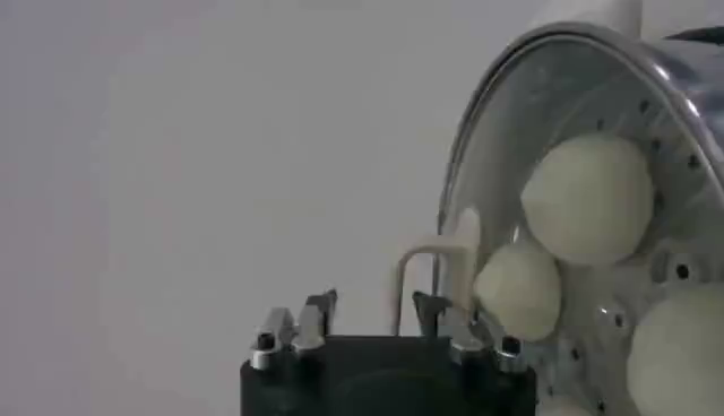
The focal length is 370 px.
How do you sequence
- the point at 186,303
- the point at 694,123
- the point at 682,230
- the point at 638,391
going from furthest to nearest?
the point at 186,303 → the point at 682,230 → the point at 638,391 → the point at 694,123

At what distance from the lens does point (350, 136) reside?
0.524m

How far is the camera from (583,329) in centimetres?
24.6

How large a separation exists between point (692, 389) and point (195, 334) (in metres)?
0.573

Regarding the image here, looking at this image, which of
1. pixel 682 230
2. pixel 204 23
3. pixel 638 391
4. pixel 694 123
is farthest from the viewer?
pixel 204 23

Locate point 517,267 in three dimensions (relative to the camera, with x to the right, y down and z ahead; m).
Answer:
(0.120, 0.045, 0.282)

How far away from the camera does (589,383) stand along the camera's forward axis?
237mm

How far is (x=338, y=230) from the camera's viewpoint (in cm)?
54.6

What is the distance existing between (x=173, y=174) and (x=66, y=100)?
16.7 cm

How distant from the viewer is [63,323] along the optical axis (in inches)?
21.38

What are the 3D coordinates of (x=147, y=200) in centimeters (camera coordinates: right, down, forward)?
(-29.8, -1.1, 52.3)

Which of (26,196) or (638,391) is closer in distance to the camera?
(638,391)

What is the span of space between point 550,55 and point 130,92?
51.4 centimetres

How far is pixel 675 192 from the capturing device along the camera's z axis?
0.187 metres

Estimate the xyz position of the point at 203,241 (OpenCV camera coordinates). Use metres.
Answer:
(-0.225, 0.047, 0.535)

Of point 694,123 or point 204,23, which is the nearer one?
point 694,123

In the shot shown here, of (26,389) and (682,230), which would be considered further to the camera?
(26,389)

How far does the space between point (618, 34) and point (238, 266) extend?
20.13 inches

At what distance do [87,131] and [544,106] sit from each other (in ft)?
1.832

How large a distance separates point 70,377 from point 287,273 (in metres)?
0.364

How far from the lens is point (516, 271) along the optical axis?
28.1 centimetres

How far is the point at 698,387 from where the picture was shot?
13.0 cm

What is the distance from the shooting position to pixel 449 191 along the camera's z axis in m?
0.324
